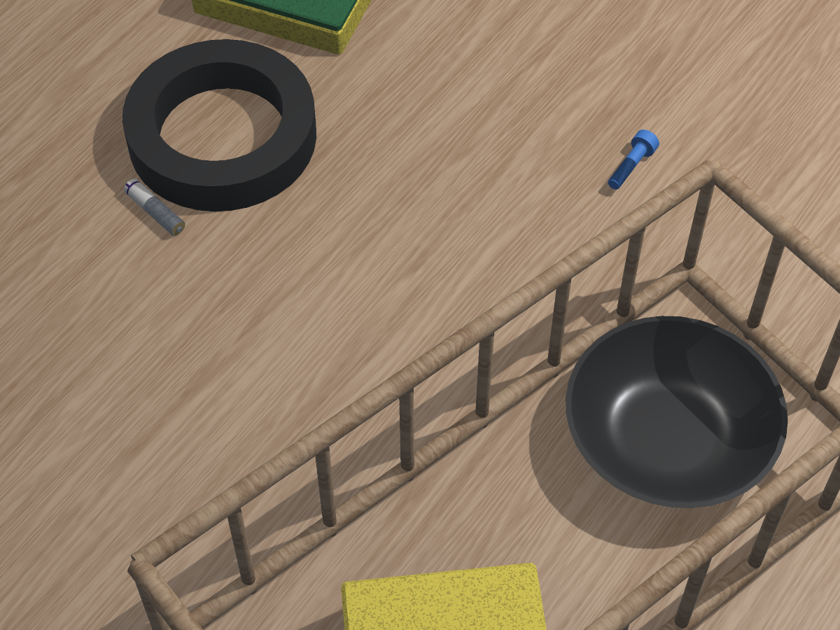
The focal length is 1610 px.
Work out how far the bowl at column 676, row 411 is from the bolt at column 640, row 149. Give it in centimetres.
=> 17 cm.
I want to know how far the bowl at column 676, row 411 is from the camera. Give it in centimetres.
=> 86 cm.
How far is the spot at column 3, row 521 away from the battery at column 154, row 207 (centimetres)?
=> 20 cm.
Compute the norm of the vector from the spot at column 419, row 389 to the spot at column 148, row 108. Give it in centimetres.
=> 24 cm.
